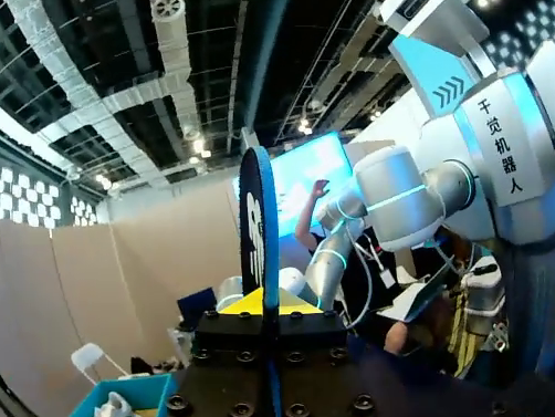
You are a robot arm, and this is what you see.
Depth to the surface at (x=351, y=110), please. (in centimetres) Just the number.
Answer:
725.9
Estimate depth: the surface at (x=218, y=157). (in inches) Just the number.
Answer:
324.2
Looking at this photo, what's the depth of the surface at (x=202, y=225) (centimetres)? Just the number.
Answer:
227.7
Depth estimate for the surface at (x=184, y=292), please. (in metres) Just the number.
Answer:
2.172
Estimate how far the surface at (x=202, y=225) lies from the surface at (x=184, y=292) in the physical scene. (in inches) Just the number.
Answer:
29.1
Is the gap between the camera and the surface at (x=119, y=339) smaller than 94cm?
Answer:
No
